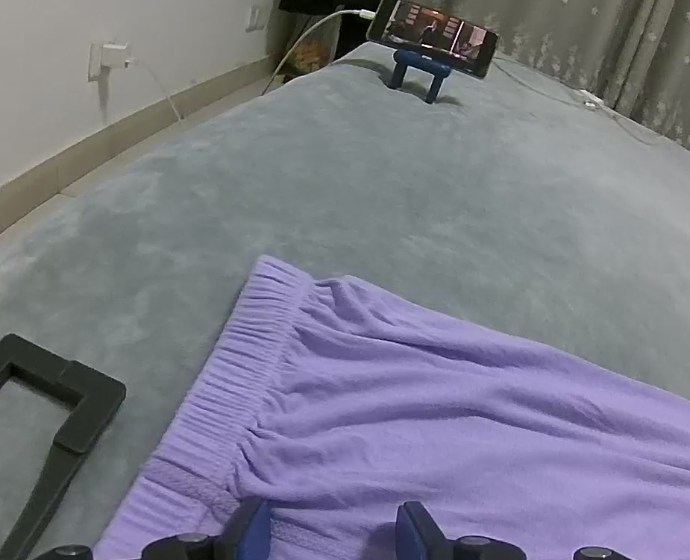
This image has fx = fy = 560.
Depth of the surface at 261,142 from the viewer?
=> roughly 0.370 m
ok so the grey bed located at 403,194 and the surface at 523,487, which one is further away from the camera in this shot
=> the grey bed located at 403,194
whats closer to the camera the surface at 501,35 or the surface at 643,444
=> the surface at 643,444
